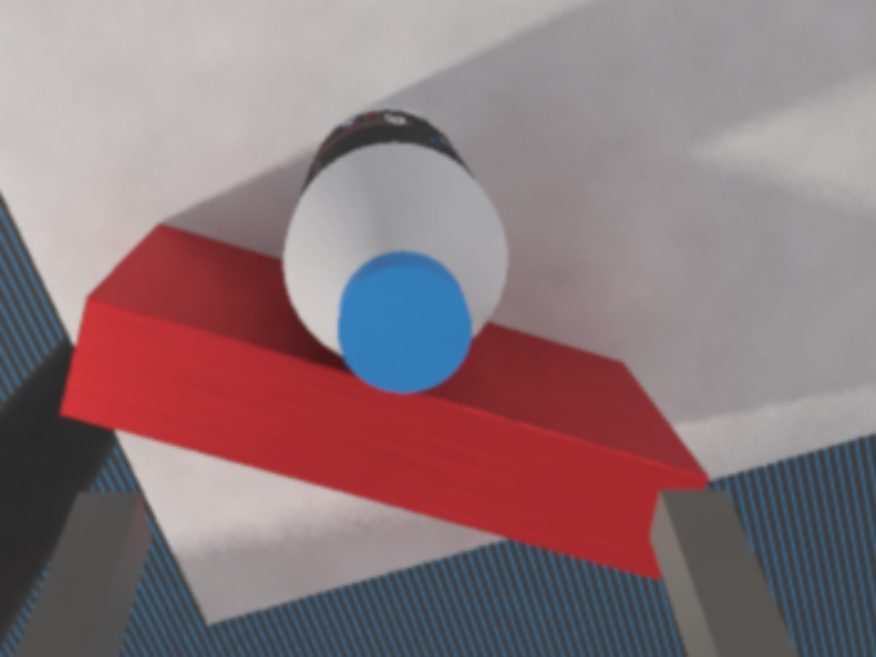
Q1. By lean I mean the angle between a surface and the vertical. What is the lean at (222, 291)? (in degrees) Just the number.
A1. 0

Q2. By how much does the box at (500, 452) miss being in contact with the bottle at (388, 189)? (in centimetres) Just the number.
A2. 1.3

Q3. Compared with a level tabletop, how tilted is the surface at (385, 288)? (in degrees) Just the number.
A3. 0

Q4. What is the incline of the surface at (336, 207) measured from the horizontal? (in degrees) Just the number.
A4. 63

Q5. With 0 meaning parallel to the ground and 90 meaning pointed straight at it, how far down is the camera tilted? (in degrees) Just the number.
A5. 70

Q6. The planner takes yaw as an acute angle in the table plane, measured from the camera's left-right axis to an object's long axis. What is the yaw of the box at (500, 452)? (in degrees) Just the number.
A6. 19

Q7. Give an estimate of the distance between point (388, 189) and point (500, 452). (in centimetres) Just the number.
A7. 10.8

